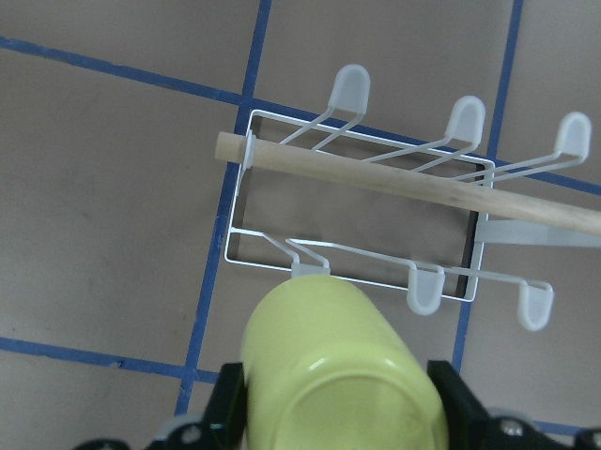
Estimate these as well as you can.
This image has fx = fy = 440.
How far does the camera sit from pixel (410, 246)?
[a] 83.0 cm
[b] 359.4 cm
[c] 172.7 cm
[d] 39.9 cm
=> [d]
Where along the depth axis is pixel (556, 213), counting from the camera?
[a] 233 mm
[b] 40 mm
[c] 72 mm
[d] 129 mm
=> [a]
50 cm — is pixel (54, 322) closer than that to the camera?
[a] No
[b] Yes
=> [b]
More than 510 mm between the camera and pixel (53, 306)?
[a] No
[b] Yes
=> [a]
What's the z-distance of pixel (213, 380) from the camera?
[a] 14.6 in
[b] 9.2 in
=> [a]
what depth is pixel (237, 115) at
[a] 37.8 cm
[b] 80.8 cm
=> [a]
